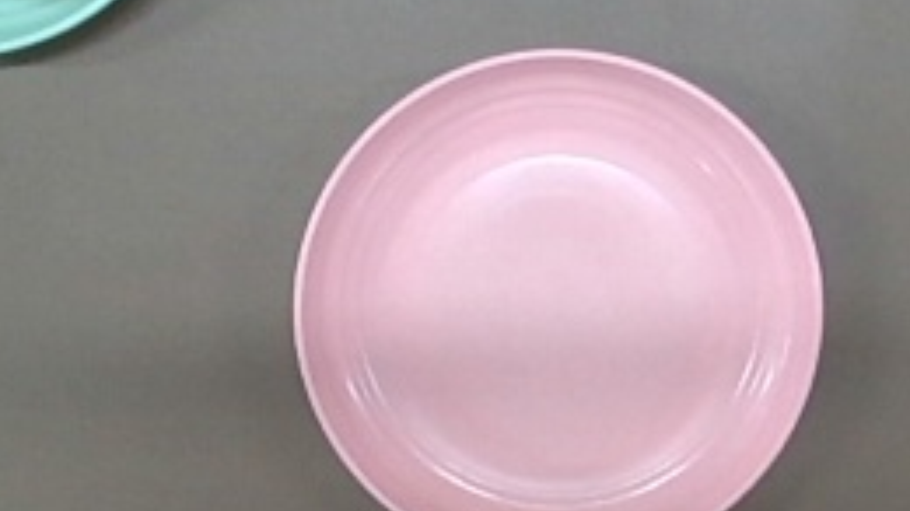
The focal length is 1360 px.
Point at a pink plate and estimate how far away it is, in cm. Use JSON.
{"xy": [558, 267], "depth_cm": 52.6}
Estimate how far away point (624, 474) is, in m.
0.538
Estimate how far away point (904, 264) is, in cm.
52.8
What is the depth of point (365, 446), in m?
0.519
